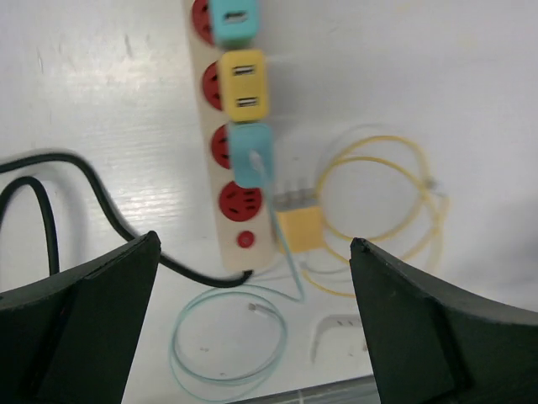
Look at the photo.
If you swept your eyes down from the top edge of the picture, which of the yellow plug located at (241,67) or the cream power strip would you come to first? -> The yellow plug
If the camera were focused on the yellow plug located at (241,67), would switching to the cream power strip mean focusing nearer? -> No
